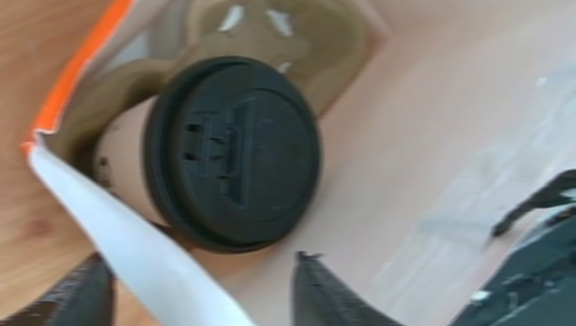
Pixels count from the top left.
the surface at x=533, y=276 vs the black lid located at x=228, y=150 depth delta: 9.3 inches
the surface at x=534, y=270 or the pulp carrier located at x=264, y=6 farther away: the surface at x=534, y=270
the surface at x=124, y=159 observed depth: 11.7 inches
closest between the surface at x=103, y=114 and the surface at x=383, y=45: the surface at x=103, y=114
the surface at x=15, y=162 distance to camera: 14.3 inches
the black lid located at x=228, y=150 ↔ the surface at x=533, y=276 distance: 13.3 inches
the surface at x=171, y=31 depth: 15.1 inches
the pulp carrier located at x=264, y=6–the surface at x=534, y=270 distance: 12.0 inches
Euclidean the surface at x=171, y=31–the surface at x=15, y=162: 4.9 inches
